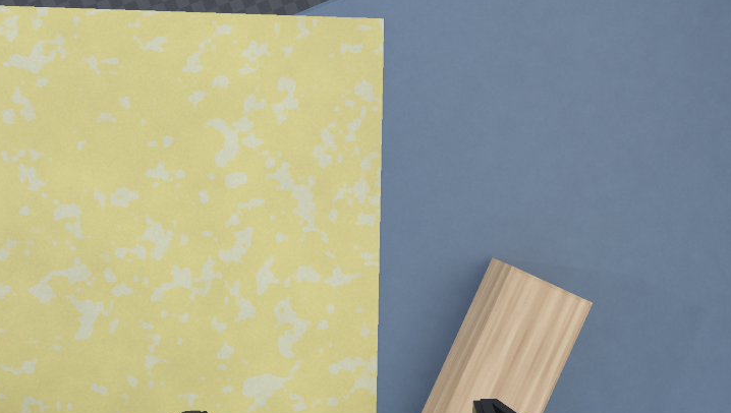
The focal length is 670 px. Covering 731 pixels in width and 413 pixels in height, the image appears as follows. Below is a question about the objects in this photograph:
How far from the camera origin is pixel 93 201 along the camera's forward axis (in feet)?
0.903

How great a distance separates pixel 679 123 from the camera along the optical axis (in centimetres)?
28.7

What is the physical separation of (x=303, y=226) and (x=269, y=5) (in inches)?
40.05

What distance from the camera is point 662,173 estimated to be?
0.287m

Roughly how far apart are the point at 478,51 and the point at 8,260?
0.211 meters

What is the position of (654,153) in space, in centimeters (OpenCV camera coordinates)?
(12.4, -2.3, 28.6)

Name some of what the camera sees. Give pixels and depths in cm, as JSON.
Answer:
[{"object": "block", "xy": [503, 353], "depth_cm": 25.0}]

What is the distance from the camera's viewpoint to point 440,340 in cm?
28.4

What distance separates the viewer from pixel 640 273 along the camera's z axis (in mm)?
287

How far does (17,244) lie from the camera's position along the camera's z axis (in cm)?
27.4

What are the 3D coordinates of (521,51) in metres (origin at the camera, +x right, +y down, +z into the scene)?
(0.066, -0.066, 0.283)

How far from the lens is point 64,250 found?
275 mm

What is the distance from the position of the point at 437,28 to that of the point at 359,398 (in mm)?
158

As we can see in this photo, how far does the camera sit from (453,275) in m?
0.283

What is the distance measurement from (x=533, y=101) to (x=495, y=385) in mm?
118
